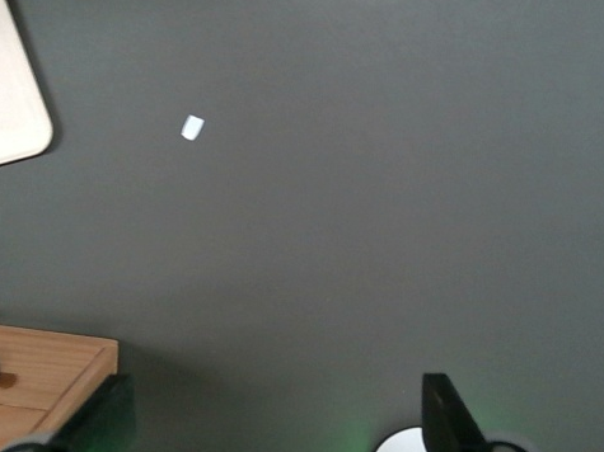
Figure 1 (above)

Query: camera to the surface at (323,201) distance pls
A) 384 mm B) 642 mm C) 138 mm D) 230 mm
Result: B
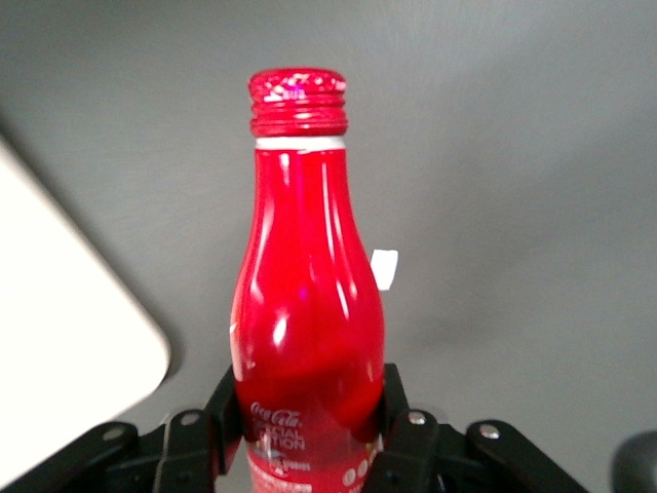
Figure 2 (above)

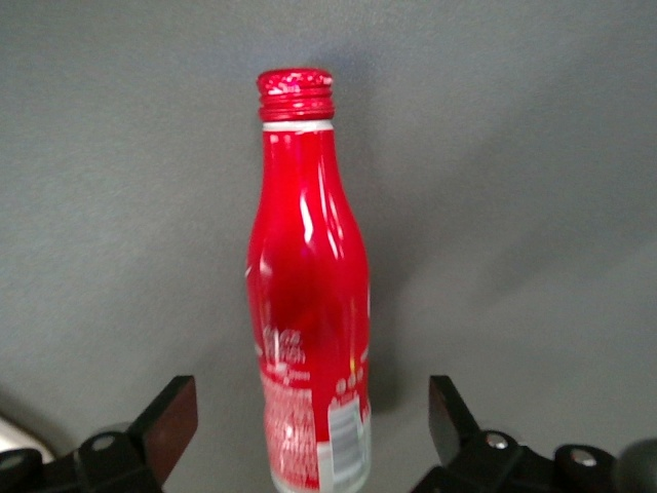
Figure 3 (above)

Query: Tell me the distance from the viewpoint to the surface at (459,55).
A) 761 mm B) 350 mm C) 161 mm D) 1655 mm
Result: C
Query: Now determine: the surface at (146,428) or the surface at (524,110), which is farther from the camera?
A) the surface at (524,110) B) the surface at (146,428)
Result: A
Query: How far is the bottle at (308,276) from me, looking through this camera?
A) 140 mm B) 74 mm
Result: A
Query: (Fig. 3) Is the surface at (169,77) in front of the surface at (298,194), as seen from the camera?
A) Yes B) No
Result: B
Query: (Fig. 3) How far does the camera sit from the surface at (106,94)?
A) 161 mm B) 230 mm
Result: A
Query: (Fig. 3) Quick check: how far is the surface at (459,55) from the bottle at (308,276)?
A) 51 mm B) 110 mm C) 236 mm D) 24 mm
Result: B
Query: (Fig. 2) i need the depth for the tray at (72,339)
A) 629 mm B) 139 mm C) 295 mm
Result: C
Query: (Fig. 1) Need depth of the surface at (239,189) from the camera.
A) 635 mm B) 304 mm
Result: A
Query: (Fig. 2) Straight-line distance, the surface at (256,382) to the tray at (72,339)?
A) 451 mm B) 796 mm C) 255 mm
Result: C
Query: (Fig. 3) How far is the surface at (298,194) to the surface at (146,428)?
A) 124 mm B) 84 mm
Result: B
